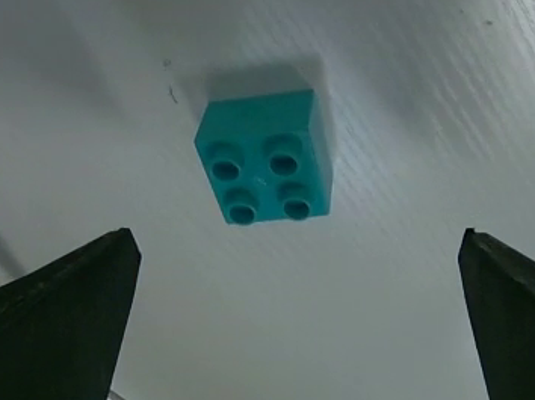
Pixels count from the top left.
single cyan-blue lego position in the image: (265, 157)
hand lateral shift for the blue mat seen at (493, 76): no blue mat visible
